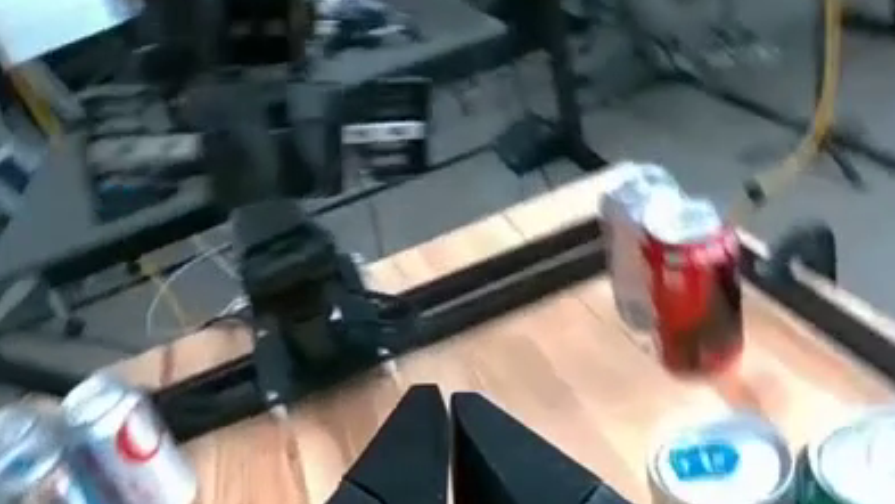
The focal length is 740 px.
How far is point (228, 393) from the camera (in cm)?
68.8
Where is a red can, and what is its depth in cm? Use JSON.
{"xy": [688, 240], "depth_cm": 50.0}
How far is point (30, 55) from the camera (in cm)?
295.7
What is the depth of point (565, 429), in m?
0.559
